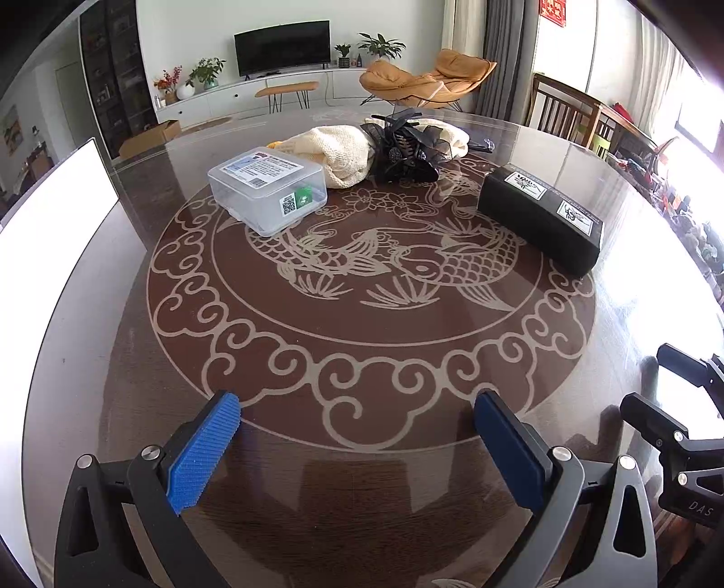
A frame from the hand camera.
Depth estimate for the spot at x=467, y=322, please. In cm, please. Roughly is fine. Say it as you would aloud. fourteen centimetres
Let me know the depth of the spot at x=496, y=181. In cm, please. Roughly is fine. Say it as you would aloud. seventeen centimetres
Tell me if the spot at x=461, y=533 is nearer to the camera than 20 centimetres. yep
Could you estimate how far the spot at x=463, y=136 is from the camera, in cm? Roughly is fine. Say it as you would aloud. twenty-three centimetres
